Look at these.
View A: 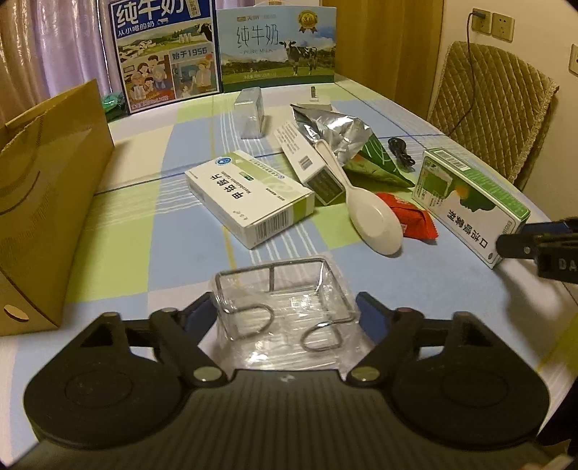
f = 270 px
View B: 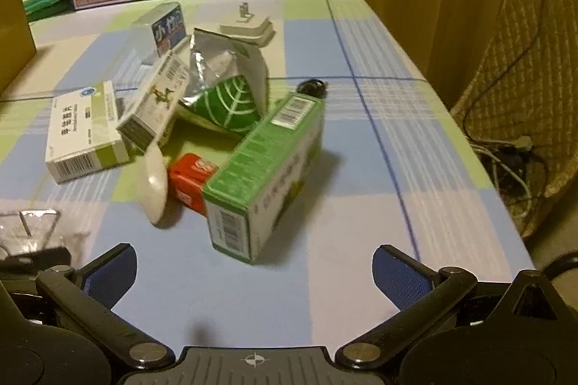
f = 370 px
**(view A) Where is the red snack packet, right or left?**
Right

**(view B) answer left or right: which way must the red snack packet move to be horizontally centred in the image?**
Right

